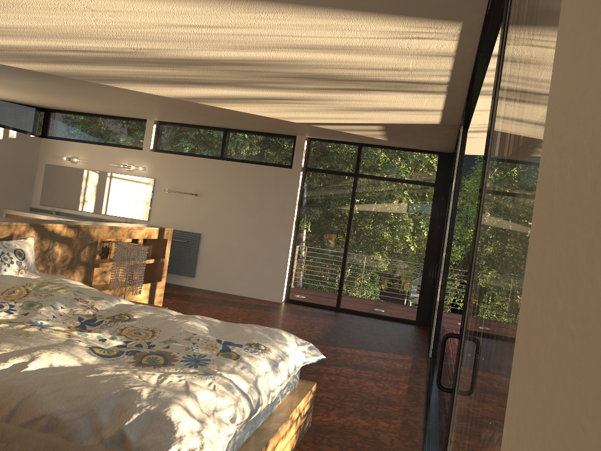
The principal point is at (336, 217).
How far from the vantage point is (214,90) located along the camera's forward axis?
4139 millimetres

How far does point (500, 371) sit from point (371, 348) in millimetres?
4954

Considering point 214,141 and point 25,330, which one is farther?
point 214,141

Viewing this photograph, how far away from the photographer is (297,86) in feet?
13.3

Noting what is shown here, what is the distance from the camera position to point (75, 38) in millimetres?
3034

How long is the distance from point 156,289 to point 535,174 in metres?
5.16

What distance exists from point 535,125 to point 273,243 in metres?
7.09

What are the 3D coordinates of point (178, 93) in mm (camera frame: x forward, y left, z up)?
(4191, 1281, 1006)

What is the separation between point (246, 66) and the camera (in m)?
3.57

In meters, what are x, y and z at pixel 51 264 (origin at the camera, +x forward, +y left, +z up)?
(3.80, 2.08, -0.34)

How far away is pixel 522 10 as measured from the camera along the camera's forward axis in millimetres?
1088

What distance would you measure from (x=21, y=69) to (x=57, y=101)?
3.16 meters

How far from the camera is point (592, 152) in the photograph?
30cm

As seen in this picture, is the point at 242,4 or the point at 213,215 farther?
the point at 213,215

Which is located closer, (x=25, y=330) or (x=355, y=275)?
(x=25, y=330)

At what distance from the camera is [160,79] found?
3.83m

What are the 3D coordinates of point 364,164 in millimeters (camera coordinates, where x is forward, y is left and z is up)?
(7583, -401, 775)

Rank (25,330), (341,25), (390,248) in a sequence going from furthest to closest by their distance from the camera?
1. (390,248)
2. (341,25)
3. (25,330)

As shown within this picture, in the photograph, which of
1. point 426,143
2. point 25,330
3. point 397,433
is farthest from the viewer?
point 426,143

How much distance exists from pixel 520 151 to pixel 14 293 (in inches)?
111

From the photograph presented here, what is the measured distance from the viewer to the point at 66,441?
1.64 metres

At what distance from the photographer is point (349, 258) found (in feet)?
24.8

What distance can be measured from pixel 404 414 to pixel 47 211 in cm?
715
